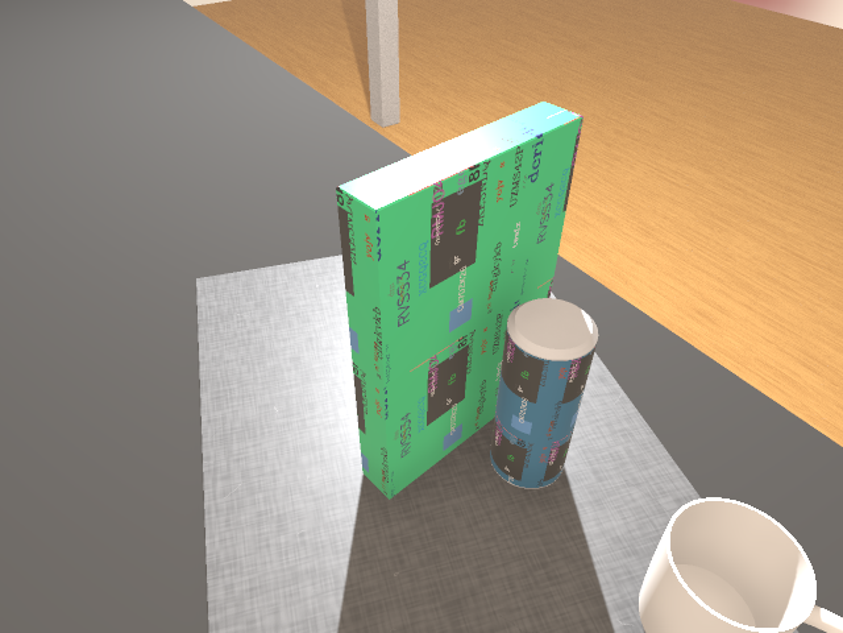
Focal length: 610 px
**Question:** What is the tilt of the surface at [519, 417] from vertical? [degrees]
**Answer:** 0

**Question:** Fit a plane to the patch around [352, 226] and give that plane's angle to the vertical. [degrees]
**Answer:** 0

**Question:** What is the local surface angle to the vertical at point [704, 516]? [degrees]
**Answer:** 1

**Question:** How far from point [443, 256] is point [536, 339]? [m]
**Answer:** 0.074

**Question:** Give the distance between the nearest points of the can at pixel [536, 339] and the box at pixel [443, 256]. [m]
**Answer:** 0.015

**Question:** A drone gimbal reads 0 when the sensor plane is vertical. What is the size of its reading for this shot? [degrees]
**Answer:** 41

